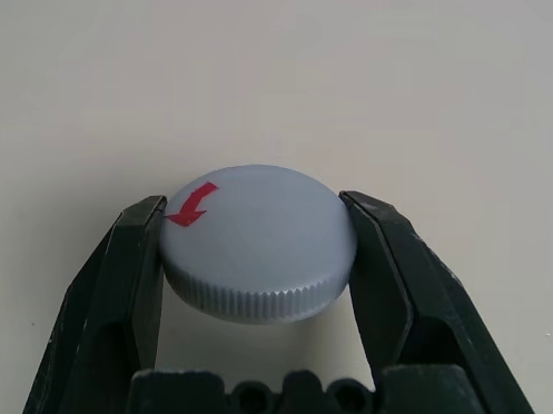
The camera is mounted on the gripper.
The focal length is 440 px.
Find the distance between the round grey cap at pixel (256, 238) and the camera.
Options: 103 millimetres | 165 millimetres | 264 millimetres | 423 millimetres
103 millimetres
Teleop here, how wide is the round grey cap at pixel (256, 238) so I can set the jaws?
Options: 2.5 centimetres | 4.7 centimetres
4.7 centimetres
